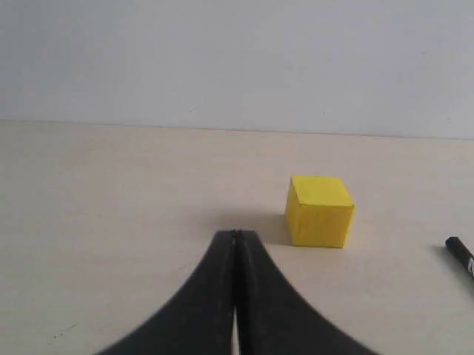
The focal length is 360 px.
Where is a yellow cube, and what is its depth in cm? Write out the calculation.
Position in the image: (318, 211)
Endpoints: (318, 246), (321, 176)
Apparent size = √((321 - 318)² + (246 - 176)²) = 70 px
Real size ≈ 8.1 cm
Depth = focal length × real size / apparent size = 360 × 8.1 / 70 = 41.7 cm
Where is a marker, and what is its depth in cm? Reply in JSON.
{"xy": [461, 254], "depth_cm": 40.5}
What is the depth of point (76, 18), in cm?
59.2
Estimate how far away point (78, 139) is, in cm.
62.7
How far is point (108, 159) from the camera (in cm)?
57.1
